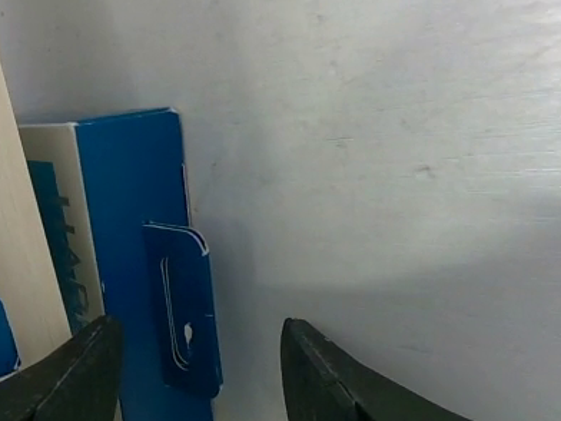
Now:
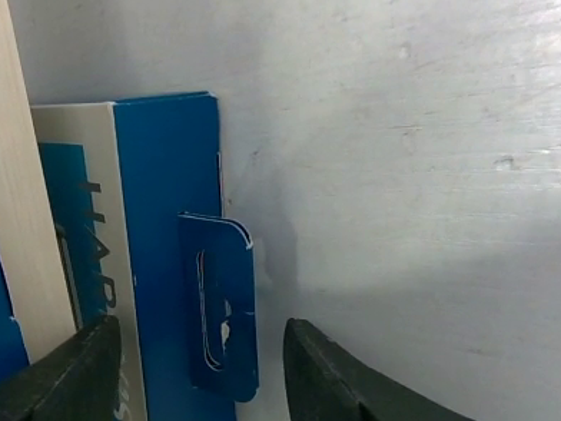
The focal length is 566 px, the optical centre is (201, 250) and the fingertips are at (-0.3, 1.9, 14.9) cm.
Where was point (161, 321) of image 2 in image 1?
[131, 325]
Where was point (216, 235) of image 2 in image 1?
[177, 243]
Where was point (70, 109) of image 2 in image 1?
[41, 129]
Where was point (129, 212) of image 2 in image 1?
[94, 222]
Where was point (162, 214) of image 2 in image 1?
[129, 223]
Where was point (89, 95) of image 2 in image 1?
[68, 112]
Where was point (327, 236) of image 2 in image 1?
[279, 243]
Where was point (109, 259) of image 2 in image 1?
[80, 267]
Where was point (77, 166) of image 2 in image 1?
[49, 182]
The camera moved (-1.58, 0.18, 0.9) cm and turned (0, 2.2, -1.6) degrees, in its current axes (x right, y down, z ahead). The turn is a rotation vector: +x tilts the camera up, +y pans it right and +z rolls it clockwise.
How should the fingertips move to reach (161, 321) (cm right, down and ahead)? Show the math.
Same point in image 1: (131, 325)
Lens distortion: small
Without the rotation = (131, 325) rotated by (0, -2.2, 1.6) degrees = (107, 323)
Disparity in x = 107 − 161 = -54 px
Pixels from centre = 107 − 201 = -94 px
Depth = (focal length × move right − pixels from centre × move ahead) ÷ disparity = (566 × (-1.58) − (-94) × 0.9) ÷ (-54) = (-894.28 − (-84.6)) ÷ (-54) = -809.68 ÷ (-54) = 15.0 cm
Right of the camera = (x − centre x) × depth ÷ focal length = (161 − 201) × 15.0 ÷ 566 = -1.1 cm
Down from the camera = (y − centre y) × depth ÷ focal length = (321 − 250) × 15.0 ÷ 566 = 1.9 cm
Offset = (right, down, depth) − fingertips = (-1.1, 1.9, 15.0) − (-0.3, 1.9, 14.9) = (-0.8, 0.0, 0.1) cm
Would the fingertips close on that exact spot? yes
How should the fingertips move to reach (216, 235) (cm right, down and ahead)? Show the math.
Same point in image 1: (177, 243)
Lens distortion: small
Without the rotation = (177, 243) rotated by (0, -2.2, 1.6) degrees = (155, 242)
Disparity in x = 155 − 216 = -61 px
Pixels from centre = 155 − 201 = -46 px
Depth = (focal length × move right − pixels from centre × move ahead) ÷ disparity = (566 × (-1.58) − (-46) × 0.9) ÷ (-61) = (-894.28 − (-41.4)) ÷ (-61) = -852.88 ÷ (-61) = 14.0 cm
Right of the camera = (x − centre x) × depth ÷ focal length = (216 − 201) × 14.0 ÷ 566 = 0.4 cm
Down from the camera = (y − centre y) × depth ÷ focal length = (235 − 250) × 14.0 ÷ 566 = -0.4 cm
Offset = (right, down, depth) − fingertips = (0.4, -0.4, 14.0) − (-0.3, 1.9, 14.9) = (0.7, -2.3, -0.9) cm
Would the fingertips close on that exact spot? no
